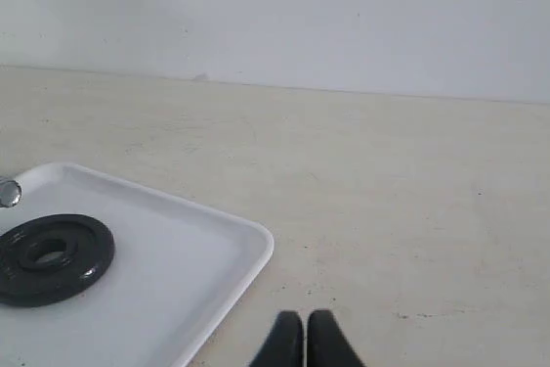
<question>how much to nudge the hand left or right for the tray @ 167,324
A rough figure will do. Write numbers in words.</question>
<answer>Left ten centimetres</answer>
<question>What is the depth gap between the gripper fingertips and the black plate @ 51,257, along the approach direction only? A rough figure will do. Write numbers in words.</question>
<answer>Twenty-four centimetres</answer>
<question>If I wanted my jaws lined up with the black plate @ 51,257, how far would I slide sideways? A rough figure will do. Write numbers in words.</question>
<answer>Left twenty centimetres</answer>
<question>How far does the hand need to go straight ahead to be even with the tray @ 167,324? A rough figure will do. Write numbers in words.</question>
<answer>Nineteen centimetres</answer>
